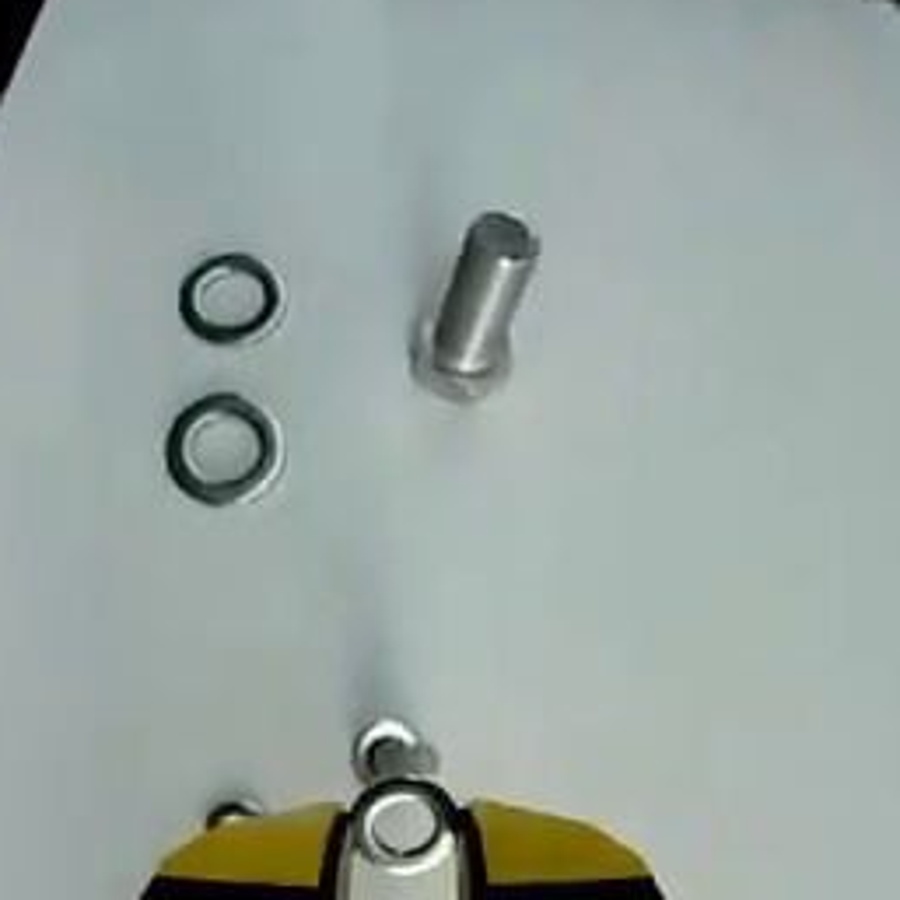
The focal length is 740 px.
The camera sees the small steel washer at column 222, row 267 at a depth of 0.25 m.
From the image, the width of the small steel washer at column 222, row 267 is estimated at 0.03 m.
